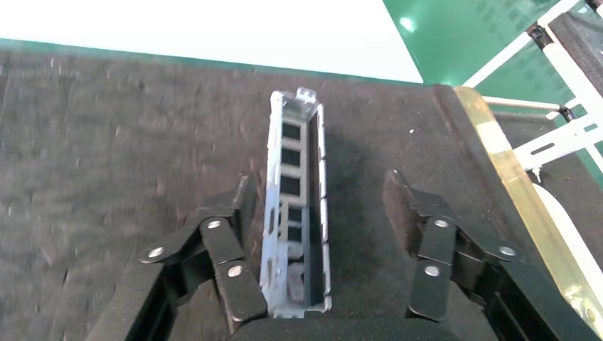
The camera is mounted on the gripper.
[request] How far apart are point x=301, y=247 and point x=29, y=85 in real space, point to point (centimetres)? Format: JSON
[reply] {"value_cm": 16.2}
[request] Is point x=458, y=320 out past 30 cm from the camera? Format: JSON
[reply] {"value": false}
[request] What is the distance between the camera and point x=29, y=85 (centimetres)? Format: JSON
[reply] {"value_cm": 15.5}
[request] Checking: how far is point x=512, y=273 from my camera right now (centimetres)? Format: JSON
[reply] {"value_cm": 9.1}
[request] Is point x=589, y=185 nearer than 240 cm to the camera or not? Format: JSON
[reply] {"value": true}
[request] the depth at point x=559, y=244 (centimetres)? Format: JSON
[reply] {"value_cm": 26.5}
